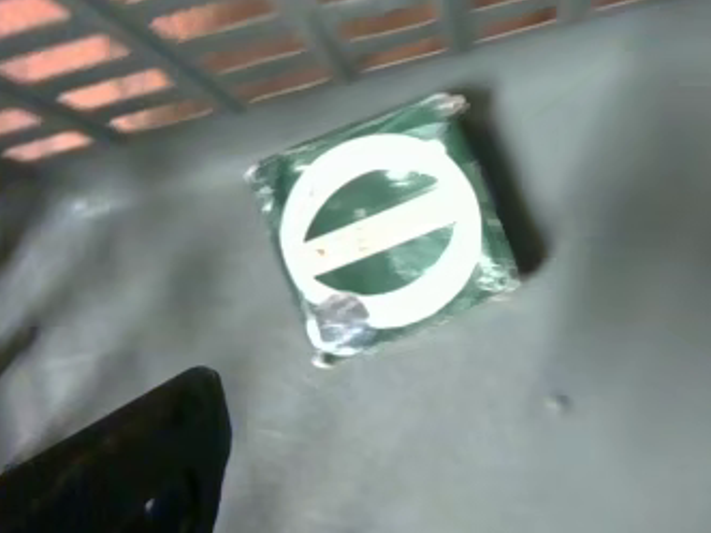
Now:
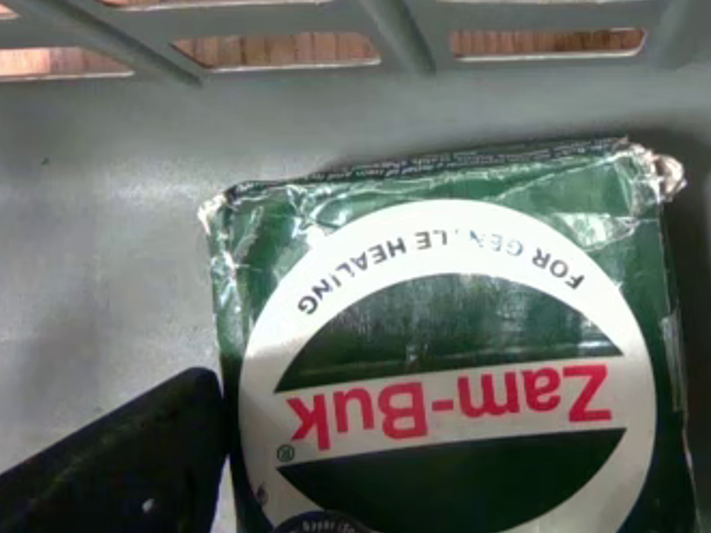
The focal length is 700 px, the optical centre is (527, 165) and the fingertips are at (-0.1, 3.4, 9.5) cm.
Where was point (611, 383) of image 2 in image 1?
[451, 197]
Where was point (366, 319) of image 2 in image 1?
[336, 201]
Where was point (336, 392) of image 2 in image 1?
[330, 237]
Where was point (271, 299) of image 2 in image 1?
[289, 202]
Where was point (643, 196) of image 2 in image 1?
[445, 112]
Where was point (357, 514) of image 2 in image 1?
[351, 290]
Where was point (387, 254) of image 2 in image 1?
[338, 168]
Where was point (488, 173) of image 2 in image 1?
[376, 121]
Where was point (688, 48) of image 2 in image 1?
[461, 43]
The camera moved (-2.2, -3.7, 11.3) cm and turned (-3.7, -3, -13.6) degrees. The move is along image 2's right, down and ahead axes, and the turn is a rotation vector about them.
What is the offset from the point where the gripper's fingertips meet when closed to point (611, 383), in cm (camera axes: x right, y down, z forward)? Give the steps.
Match in image 1: (451, 197)
Lens distortion: small
Without the rotation = (451, 197) rotated by (3.7, 3, 13.6) degrees = (488, 138)
Shift in y = 138 - 383 = -245 px
Pixels from centre = 138 - 165 = -27 px
Depth = (focal length * move down - pixels from centre * move ahead) / shift = (700 * (-3.7) - (-27) * 11.3) / (-245) = (-2590 - (-305.1)) / (-245) = -2284.9 / (-245) = 9.3 cm
Right of the camera = (x - centre x) * depth / focal length = (611 - 527) * 9.3 / 700 = 1.1 cm
Down from the camera = (y - centre y) * depth / focal length = (383 - 165) * 9.3 / 700 = 2.9 cm
From the fingertips = (right, down, depth) - fingertips = (1.1, 2.9, 9.3) - (-0.1, 3.4, 9.5) = (1.2, -0.5, -0.2) cm
Between the fingers? yes
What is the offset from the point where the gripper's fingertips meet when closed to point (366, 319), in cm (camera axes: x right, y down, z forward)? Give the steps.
Match in image 1: (336, 201)
Lens distortion: small
Without the rotation = (336, 201) rotated by (3.7, 3, 13.6) degrees = (377, 115)
Shift in y = 115 - 319 = -204 px
Pixels from centre = 115 - 165 = -50 px
Depth = (focal length * move down - pixels from centre * move ahead) / shift = (700 * (-3.7) - (-50) * 11.3) / (-204) = (-2590 - (-565)) / (-204) = -2025 / (-204) = 9.9 cm
Right of the camera = (x - centre x) * depth / focal length = (366 - 527) * 9.9 / 700 = -2.3 cm
Down from the camera = (y - centre y) * depth / focal length = (319 - 165) * 9.9 / 700 = 2.2 cm
From the fingertips = (right, down, depth) - fingertips = (-2.3, 2.2, 9.9) - (-0.1, 3.4, 9.5) = (-2.2, -1.2, 0.4) cm
Between the fingers? maybe
